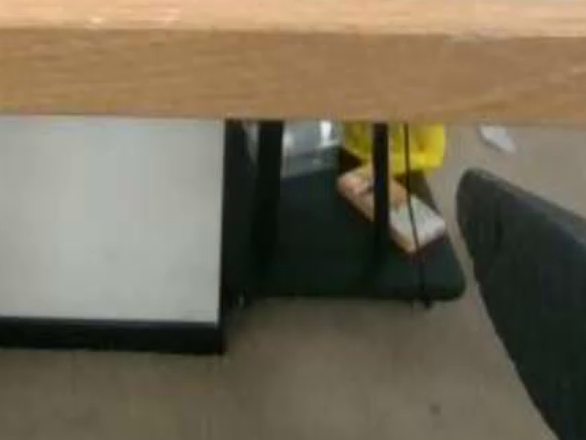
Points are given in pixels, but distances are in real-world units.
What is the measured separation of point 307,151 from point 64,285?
1.933 feet

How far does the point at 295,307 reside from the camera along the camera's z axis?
4.180 ft

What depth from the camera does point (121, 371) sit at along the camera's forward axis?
1.115 m

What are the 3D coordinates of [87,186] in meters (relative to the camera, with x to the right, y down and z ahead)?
(-0.326, -0.040, 1.019)

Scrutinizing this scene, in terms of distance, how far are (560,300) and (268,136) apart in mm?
1105

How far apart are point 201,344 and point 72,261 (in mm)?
249

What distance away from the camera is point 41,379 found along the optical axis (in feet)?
3.527

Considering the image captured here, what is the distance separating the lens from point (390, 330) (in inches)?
49.85

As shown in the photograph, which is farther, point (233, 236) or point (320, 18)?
point (233, 236)

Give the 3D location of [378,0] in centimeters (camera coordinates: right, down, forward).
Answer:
(2.5, -5.0, 21.1)

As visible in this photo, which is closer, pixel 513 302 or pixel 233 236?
pixel 513 302

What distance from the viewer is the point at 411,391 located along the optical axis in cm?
117.2

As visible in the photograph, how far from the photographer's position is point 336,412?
3.682 ft

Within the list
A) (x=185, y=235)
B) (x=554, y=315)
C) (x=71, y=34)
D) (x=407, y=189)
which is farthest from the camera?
(x=407, y=189)

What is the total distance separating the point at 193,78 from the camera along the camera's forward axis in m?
0.196

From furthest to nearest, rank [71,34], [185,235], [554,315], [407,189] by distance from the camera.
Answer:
[407,189] > [185,235] > [71,34] > [554,315]

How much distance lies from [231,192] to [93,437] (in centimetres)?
37.6

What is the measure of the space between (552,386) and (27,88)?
0.150 meters

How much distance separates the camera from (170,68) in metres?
0.195

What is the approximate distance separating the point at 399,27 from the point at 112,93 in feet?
0.280

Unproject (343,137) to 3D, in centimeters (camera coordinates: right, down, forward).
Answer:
(10.0, -13.5, 149.5)

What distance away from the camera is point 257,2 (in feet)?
0.669

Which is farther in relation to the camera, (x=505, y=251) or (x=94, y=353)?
(x=94, y=353)
